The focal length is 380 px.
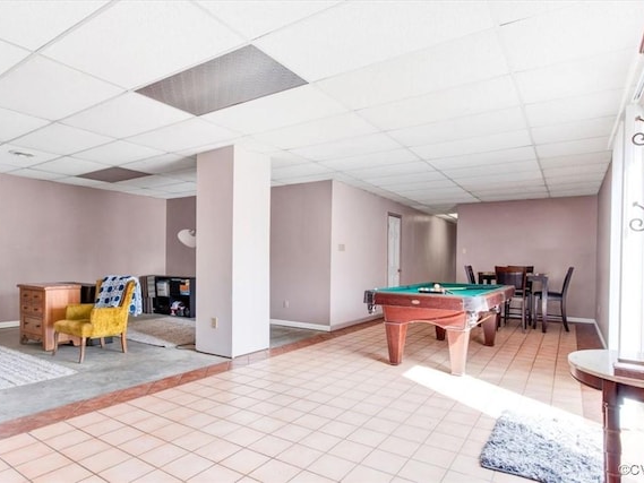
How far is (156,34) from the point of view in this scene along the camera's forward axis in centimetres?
224

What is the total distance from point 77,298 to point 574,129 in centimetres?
615

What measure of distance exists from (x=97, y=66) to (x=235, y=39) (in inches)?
41.6

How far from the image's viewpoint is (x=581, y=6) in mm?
1914

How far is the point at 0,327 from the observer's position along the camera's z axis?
625 cm

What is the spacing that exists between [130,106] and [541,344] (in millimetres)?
5812

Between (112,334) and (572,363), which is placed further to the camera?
(112,334)

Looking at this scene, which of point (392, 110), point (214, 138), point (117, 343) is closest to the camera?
point (392, 110)

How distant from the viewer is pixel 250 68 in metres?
2.63

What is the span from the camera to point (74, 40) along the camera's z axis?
230cm

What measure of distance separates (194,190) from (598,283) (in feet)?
25.2

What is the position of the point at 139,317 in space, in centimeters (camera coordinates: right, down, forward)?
(-349, 145, 740)

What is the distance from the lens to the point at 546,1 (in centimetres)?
189

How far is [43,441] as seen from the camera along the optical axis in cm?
248

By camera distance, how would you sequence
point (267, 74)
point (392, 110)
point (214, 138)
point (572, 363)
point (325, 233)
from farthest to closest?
point (325, 233) > point (214, 138) > point (392, 110) > point (267, 74) > point (572, 363)

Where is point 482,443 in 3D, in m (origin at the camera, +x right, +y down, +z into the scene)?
(1.03, 1.30, 2.46)

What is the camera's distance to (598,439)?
2.46m

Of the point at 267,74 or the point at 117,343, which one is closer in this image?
the point at 267,74

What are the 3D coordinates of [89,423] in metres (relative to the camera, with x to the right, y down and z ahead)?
(-1.65, 1.30, 2.75)

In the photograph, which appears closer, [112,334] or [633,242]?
[633,242]

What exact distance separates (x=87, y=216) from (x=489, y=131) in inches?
281

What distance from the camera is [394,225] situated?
28.4 feet

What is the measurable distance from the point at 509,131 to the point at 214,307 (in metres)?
3.78
